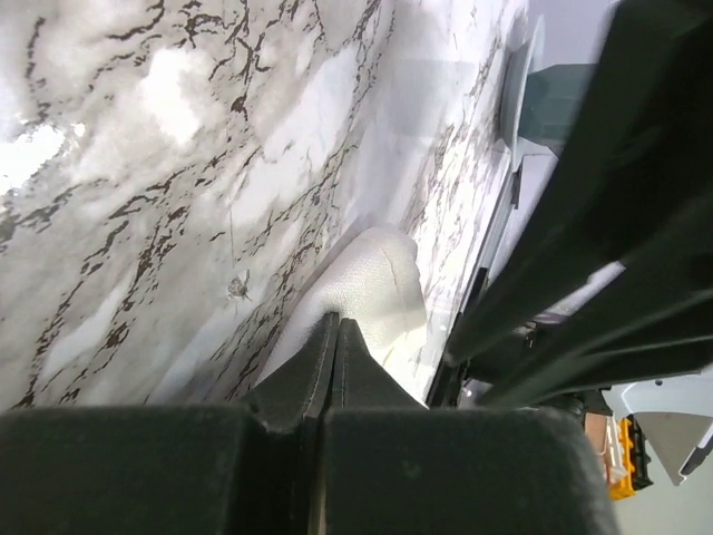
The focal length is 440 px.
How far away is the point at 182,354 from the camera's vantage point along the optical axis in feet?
0.314

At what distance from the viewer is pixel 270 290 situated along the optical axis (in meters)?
0.123

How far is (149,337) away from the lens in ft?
0.284

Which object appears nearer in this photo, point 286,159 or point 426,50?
point 286,159

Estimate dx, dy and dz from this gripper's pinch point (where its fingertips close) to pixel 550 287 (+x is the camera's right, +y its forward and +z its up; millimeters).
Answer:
(74, 4, 14)

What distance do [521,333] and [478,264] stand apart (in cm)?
8.9

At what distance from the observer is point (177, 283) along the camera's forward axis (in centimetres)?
9.1

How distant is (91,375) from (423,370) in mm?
285

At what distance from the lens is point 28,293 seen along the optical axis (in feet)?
0.210

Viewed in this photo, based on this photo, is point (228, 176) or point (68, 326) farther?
point (228, 176)

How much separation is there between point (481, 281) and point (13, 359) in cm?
48.4

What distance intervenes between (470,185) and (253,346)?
0.278m

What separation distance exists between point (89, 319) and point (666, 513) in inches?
112.73

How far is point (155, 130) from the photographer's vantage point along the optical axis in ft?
0.256

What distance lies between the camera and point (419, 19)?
18.2 cm

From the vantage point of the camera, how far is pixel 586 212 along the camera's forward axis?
0.127 m

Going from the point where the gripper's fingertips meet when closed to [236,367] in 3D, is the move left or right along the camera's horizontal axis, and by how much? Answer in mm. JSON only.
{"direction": "left", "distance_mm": 26}

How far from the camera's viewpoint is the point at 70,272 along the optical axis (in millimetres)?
69

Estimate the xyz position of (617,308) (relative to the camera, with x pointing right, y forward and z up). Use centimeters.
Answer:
(6.9, 11.6, -0.9)

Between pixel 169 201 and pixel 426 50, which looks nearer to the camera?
pixel 169 201

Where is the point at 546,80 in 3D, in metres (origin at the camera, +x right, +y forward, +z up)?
(0.177, 0.408, 0.181)

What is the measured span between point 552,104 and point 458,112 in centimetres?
18.9

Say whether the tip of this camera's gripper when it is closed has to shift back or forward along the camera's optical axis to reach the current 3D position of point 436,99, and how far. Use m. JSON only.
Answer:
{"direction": "forward", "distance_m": 0.077}

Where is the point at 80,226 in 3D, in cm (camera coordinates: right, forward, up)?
(-4.5, 6.9, 0.7)

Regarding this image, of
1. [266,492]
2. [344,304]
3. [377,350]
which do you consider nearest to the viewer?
[266,492]

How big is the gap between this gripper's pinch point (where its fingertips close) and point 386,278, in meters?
0.028

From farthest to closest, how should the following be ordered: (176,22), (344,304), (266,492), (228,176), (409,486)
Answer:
(344,304) → (228,176) → (176,22) → (266,492) → (409,486)
